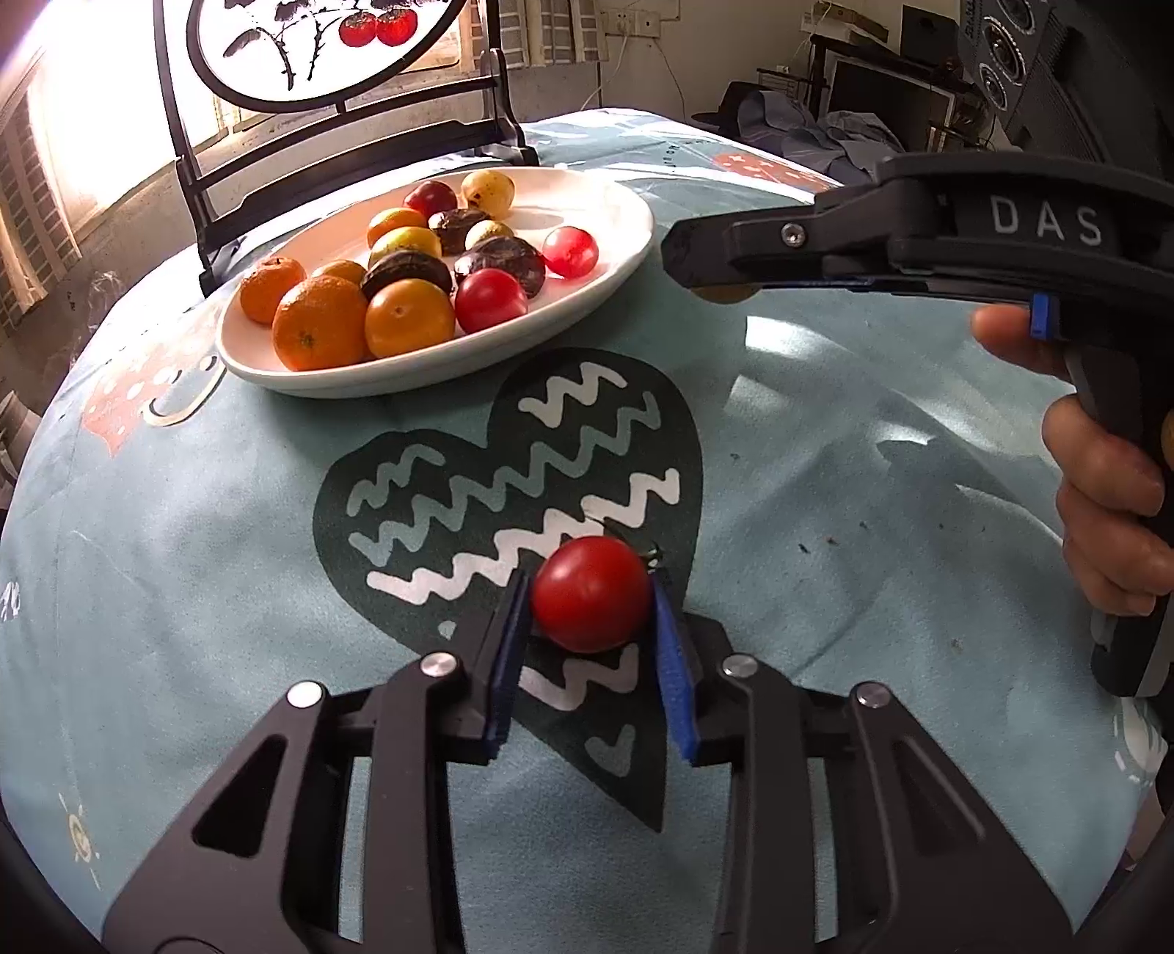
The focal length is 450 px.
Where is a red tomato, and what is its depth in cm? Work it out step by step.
Location: (593, 591)
Opposite edges: (532, 594), (651, 594)
Apparent size = 651 - 532 = 119 px
Real size ≈ 3.0 cm
Depth = focal length · real size / apparent size = 450 · 3.0 / 119 = 11.3 cm
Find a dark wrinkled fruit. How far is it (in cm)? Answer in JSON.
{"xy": [507, 253], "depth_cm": 19.6}
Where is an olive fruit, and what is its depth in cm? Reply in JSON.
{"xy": [450, 223], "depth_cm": 23.2}
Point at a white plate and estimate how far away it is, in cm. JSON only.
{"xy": [552, 197], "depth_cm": 28.4}
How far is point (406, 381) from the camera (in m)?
0.15
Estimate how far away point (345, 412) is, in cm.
17.4
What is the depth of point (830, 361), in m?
0.18
